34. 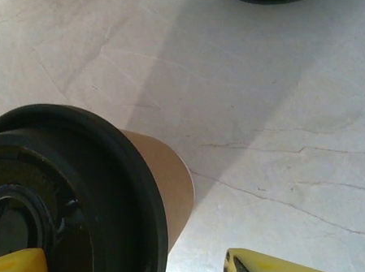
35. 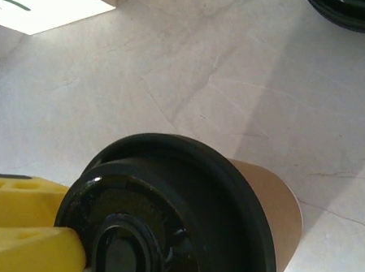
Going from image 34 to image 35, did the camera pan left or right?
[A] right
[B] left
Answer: [B] left
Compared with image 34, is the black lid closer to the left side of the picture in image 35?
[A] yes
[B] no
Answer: [B] no
